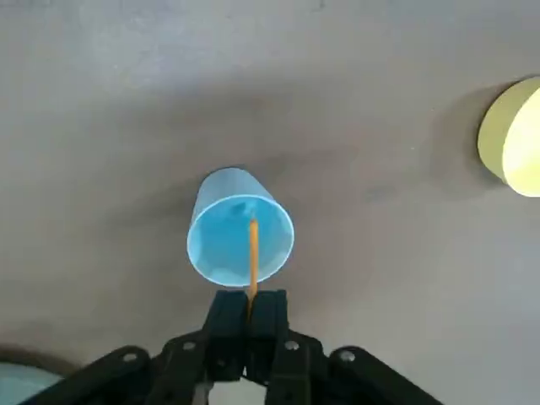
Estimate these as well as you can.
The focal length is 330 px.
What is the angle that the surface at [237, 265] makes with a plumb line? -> 5 degrees
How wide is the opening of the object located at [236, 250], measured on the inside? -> 69 mm
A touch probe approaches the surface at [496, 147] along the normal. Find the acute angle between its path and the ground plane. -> 15 degrees
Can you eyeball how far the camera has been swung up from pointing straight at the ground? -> 26 degrees
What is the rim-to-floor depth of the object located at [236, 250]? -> 82 mm
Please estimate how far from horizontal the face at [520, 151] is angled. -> 12 degrees
